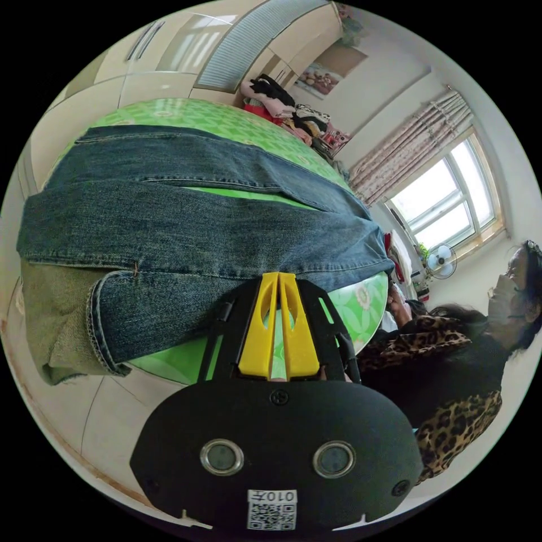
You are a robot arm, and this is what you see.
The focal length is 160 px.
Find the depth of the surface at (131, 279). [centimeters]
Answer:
Looks like 10.4 centimeters.
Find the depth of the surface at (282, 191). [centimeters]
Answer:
Looks like 29.2 centimeters.
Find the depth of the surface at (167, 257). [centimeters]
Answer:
Looks like 13.0 centimeters.
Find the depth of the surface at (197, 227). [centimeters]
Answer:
Looks like 16.0 centimeters.
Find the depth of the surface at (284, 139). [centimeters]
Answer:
Looks like 57.5 centimeters.
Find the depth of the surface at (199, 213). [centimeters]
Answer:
Looks like 16.7 centimeters.
